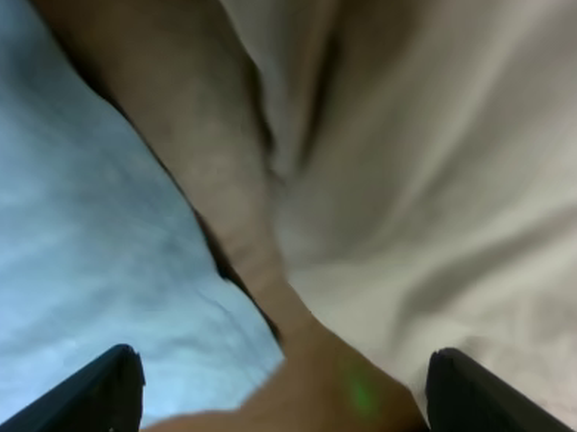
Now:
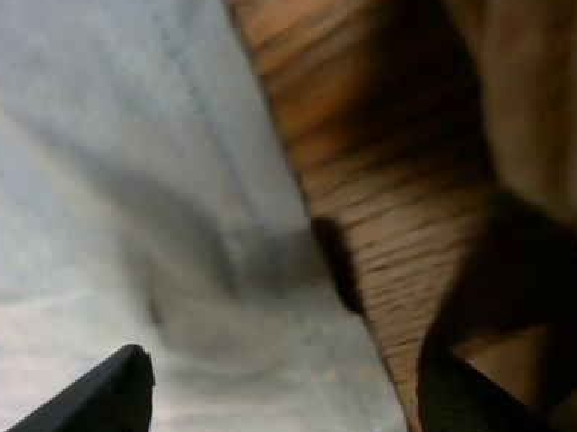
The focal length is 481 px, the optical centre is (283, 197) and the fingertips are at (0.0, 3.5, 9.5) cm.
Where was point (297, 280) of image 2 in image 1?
[46, 67]
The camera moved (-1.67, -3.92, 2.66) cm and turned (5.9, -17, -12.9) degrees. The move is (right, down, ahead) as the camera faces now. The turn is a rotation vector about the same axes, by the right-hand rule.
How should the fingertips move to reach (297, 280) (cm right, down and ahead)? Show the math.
Same point in image 1: (46, 67)
Lens distortion: small
Corrected for the turn = (46, 67) rotated by (-5.9, 17, 12.9) degrees = (232, 98)
Disparity in y = 98 - 280 = -182 px
Pixels from centre = 98 - 197 = -99 px
Depth = (focal length × move down - pixels from centre × move ahead) / disparity = (481 × (-3.92) - (-99) × 2.66) / (-182) = (-1885.52 - (-263.34)) / (-182) = -1622.18 / (-182) = 8.9 cm
Right of the camera = (x - centre x) × depth / focal length = (297 - 283) × 8.9 / 481 = 0.3 cm
Down from the camera = (y - centre y) × depth / focal length = (280 - 197) × 8.9 / 481 = 1.5 cm
From the fingertips = (right, down, depth) - fingertips = (0.3, 1.5, 8.9) - (0.0, 3.5, 9.5) = (0.3, -2.0, -0.6) cm
Would the fingertips close on that exact spot? no
